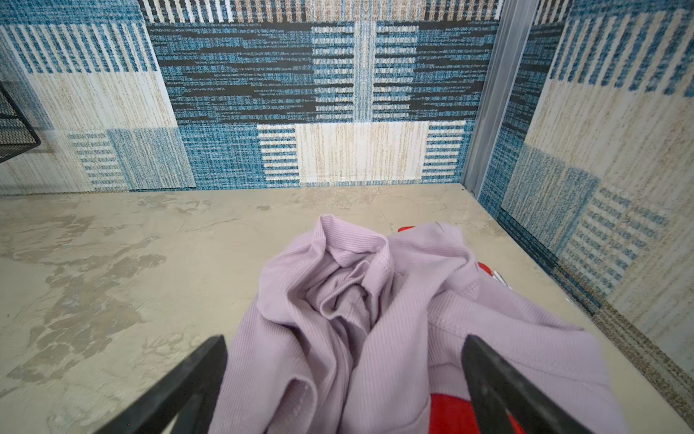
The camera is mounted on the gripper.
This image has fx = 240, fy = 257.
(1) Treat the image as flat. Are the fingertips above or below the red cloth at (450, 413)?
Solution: above
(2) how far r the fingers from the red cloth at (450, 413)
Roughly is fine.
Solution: 8 cm
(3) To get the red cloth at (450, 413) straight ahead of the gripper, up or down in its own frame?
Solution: down
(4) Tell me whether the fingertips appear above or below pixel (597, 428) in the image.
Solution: above
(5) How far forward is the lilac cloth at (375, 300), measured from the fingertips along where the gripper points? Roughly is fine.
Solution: 5 cm
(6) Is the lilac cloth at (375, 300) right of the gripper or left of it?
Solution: right
